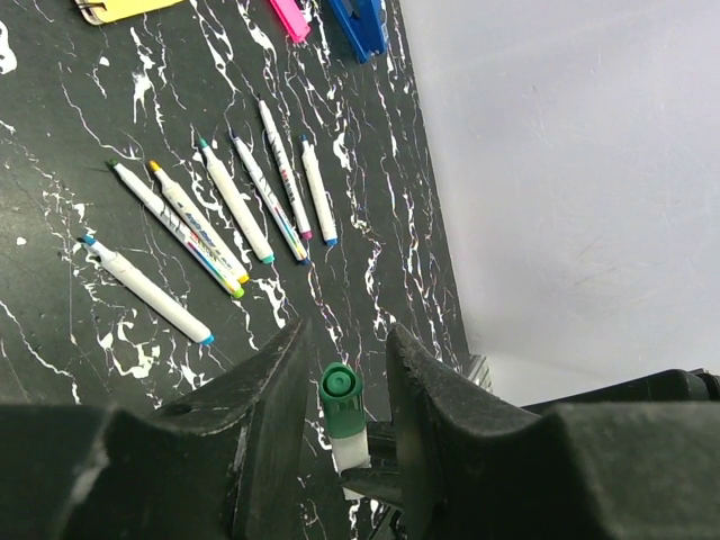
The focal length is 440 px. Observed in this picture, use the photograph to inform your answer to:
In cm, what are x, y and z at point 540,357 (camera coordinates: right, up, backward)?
(32.3, -14.4, -75.5)

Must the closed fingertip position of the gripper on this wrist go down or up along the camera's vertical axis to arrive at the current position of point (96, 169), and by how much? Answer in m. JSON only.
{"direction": "up", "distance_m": 0.083}

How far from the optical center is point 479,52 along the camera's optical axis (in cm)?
63.2

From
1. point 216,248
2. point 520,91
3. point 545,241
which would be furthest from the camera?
point 545,241

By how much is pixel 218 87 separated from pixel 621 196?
0.55 metres

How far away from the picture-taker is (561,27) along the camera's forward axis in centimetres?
57.7

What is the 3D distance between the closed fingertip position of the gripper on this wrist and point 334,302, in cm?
31.3

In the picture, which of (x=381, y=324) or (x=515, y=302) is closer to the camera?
(x=381, y=324)

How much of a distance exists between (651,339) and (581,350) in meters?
0.10

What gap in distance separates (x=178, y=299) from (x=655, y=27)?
24.71 inches

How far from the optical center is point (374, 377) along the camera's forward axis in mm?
518

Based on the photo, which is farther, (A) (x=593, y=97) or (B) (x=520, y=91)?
(B) (x=520, y=91)

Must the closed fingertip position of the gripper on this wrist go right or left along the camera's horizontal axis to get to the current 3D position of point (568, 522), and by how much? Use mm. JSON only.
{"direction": "right", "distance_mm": 17}

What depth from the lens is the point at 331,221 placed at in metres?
0.45

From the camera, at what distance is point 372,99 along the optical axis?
547 mm

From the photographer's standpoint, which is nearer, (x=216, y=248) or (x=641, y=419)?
(x=641, y=419)

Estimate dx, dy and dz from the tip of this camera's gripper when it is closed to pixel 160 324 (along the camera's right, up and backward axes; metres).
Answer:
(-0.129, -0.016, -0.150)

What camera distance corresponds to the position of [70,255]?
25.5 centimetres

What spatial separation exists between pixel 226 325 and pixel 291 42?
28.1 cm

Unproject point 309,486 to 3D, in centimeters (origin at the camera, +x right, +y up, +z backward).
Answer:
(-4.0, -20.3, -41.7)

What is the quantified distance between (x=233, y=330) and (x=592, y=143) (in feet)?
1.78

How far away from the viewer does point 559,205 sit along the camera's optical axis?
65.2 centimetres

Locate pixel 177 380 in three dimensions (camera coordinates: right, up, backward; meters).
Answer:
(-0.123, -0.075, -0.308)

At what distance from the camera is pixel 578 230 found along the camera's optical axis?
651mm

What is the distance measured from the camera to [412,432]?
0.07 metres

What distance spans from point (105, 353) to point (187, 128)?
168mm

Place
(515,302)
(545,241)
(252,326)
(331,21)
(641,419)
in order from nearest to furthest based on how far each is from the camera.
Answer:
(641,419), (252,326), (331,21), (545,241), (515,302)
